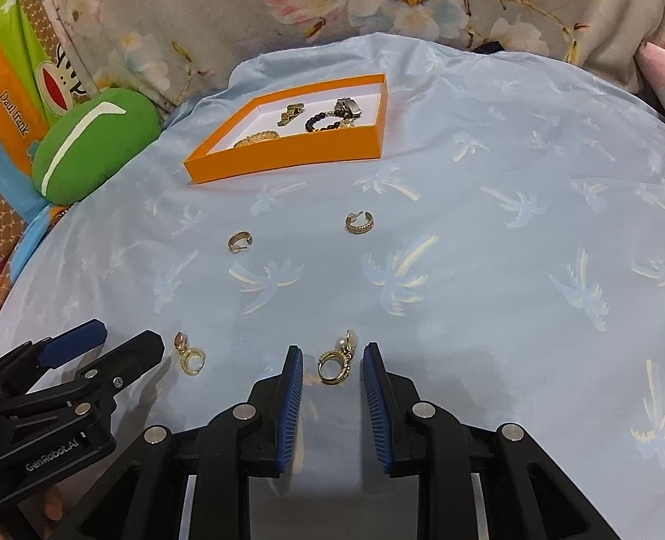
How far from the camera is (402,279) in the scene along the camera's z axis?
0.152 meters

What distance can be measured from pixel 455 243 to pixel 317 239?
0.278ft

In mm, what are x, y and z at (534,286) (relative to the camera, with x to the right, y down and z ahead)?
(104, 8, 128)

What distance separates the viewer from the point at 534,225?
155mm

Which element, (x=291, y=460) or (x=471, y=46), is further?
(x=471, y=46)

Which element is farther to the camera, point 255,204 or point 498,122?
point 498,122

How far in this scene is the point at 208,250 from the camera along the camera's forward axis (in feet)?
0.679

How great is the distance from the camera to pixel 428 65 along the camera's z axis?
360 mm

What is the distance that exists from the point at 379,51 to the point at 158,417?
1.826ft

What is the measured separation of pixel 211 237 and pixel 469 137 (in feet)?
0.811

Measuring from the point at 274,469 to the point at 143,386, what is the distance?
12.5 centimetres

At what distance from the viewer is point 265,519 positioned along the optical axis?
8.5 centimetres

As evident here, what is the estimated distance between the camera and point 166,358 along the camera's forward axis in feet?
0.490

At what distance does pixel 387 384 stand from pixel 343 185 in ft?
0.553

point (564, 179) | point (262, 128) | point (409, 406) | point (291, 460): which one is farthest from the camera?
point (262, 128)

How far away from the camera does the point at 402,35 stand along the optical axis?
1.366 ft

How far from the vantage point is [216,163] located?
0.893 feet

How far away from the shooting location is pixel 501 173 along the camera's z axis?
19.7 cm

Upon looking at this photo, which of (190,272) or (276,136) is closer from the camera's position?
(190,272)

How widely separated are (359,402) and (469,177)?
177 mm

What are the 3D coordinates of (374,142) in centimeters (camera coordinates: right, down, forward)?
(3.5, -10.7, 23.0)

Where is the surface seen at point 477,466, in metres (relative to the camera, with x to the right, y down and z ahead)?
(0.039, 0.052, 0.060)

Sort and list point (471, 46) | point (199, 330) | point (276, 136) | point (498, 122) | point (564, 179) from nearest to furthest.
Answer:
1. point (199, 330)
2. point (564, 179)
3. point (498, 122)
4. point (276, 136)
5. point (471, 46)
